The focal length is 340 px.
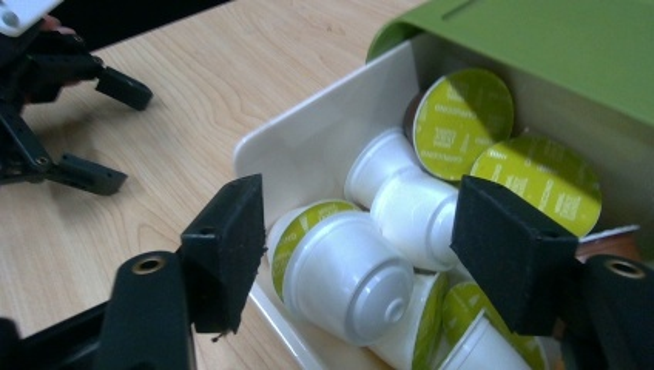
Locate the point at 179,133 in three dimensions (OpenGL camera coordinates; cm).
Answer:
(-12.6, 4.4, -28.7)

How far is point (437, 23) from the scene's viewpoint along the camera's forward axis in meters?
0.136

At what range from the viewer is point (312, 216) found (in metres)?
0.136

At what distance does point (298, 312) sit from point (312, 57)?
293 mm

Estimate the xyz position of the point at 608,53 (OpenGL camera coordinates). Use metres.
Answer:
(0.108, 0.050, -0.127)

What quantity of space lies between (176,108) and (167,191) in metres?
0.098

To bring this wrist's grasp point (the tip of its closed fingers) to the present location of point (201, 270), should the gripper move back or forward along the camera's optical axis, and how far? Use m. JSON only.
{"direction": "back", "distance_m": 0.045}

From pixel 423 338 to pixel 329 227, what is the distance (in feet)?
0.200

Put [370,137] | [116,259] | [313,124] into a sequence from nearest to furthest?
[313,124] < [370,137] < [116,259]

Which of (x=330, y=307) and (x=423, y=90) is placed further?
(x=423, y=90)

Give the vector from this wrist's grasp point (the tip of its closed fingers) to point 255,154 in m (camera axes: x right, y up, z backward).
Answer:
(-0.036, 0.018, -0.016)

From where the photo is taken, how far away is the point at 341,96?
14.1 cm

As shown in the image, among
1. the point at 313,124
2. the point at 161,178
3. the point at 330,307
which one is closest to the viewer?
the point at 330,307

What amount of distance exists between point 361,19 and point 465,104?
301 mm

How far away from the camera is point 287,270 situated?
0.420ft

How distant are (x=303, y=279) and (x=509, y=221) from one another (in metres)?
0.076

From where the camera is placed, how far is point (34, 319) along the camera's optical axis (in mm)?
192

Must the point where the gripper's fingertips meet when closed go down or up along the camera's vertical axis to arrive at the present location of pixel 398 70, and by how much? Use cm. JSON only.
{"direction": "up", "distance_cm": 6.0}

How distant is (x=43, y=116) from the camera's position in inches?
11.94

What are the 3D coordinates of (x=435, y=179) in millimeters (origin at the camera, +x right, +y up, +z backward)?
(53, 2, -164)

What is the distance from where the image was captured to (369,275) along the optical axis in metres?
0.117

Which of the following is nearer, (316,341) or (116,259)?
(316,341)

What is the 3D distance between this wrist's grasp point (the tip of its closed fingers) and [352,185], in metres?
0.069

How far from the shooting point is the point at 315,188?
167 millimetres

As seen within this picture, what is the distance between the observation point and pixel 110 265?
8.37 inches

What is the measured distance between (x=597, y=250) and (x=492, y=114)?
7.6 cm

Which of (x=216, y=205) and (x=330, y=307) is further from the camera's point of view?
(x=330, y=307)
